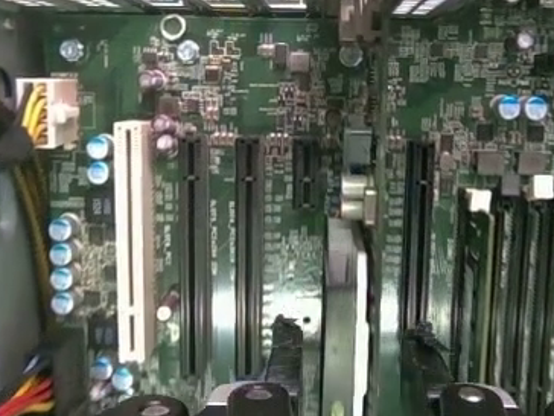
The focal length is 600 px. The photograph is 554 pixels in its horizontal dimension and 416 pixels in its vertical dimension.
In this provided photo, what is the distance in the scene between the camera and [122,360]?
224mm

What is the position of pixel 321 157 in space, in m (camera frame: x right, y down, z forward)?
(0.016, -0.018, 0.217)

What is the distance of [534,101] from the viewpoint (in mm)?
201

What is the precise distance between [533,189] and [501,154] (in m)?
0.02

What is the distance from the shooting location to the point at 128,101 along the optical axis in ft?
0.72

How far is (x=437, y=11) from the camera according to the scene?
190mm

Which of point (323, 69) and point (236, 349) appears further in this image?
point (236, 349)

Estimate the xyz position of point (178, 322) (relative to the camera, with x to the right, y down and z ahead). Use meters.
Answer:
(-0.036, 0.042, 0.231)

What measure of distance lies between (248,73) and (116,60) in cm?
4.8

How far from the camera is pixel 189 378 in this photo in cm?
23.7

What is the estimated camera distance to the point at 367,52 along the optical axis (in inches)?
8.20

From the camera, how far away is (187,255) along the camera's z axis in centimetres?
22.6

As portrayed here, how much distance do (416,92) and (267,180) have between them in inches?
2.47

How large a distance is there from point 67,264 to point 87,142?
0.04 m

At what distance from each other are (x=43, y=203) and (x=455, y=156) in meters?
0.15

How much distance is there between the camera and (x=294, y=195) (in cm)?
21.9

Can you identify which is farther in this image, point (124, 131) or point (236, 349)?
point (236, 349)

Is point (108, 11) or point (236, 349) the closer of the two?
point (108, 11)

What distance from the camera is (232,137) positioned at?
0.22 m

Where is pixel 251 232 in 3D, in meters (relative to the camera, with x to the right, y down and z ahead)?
(-0.009, 0.009, 0.224)

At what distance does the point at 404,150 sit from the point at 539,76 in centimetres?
5.5
